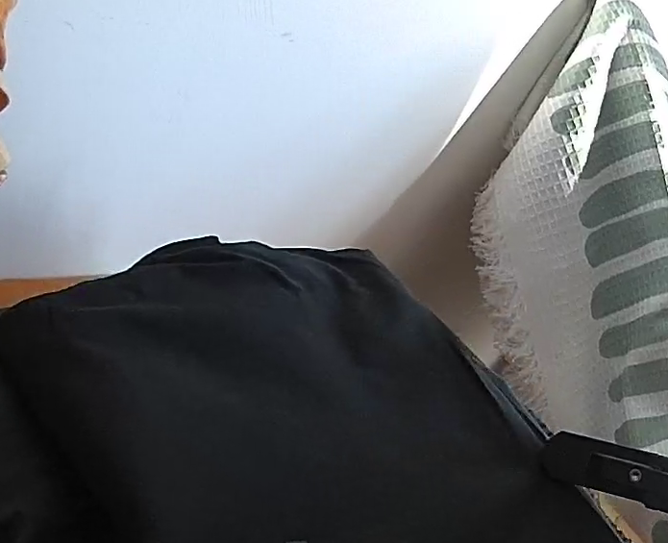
- Estimate the distance between the camera and the black pants at <278, 442>. Tell me briefly.
- Around 14.8 cm.
- Judging by depth only, is the green-striped pillow at <613, 202> nearer to the viewer than the surface at <502, 491>?
- no
- distance from camera to the surface at <52, 431>? Tell me briefly.
- It's 13.2 cm away.
- Say how far the green-striped pillow at <613, 202> is from the black pants at <278, 442>. Tell me briefly.
- They're about 49.0 cm apart.
- Report the depth value at the surface at <452, 407>. Tell me briefly.
- Estimated at 19.7 cm.
